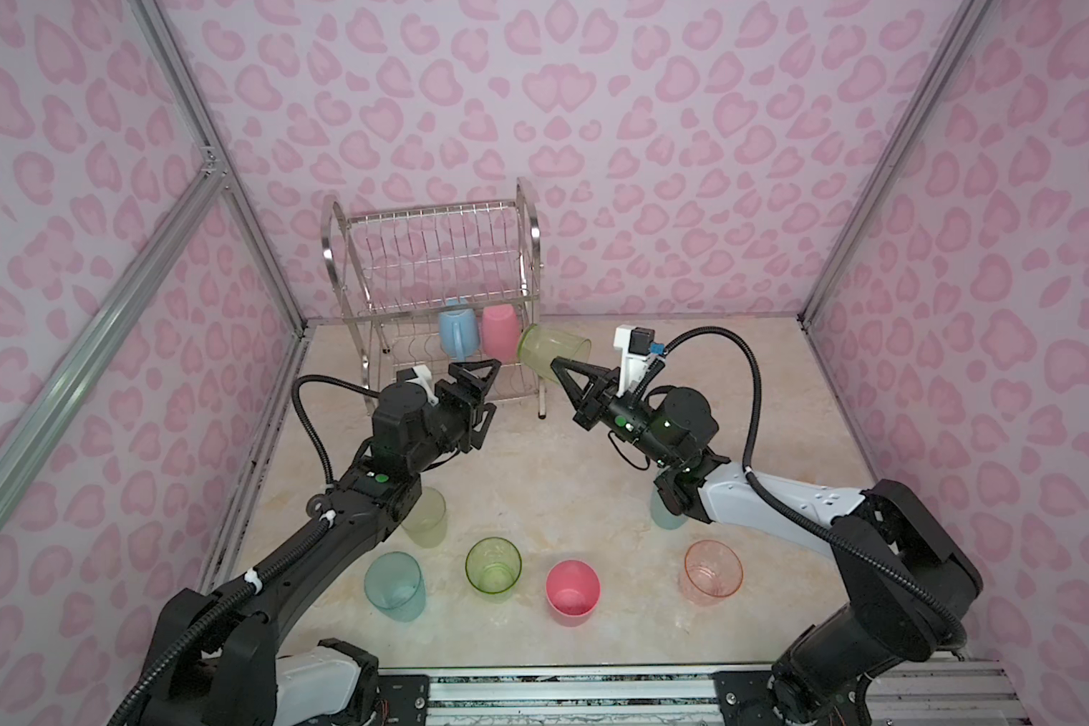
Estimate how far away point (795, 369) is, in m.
1.141
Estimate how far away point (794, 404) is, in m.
1.080
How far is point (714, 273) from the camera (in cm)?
117.4
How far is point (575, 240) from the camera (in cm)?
110.9
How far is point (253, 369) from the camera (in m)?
1.097
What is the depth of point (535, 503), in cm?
94.5
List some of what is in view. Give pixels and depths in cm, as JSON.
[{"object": "chrome wire dish rack", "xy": [463, 261], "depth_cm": 117.3}, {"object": "clear peach plastic cup", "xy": [711, 571], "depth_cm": 85.8}]
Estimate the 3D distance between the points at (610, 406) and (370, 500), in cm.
32.2
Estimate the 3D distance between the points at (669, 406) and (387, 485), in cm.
34.1
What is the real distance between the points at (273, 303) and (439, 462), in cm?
69.3
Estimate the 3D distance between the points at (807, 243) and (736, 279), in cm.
15.4
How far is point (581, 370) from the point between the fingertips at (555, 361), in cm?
4.7
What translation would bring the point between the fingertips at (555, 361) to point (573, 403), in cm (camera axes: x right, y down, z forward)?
2.5, 5.9, -1.9
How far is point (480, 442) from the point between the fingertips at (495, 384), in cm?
9.1
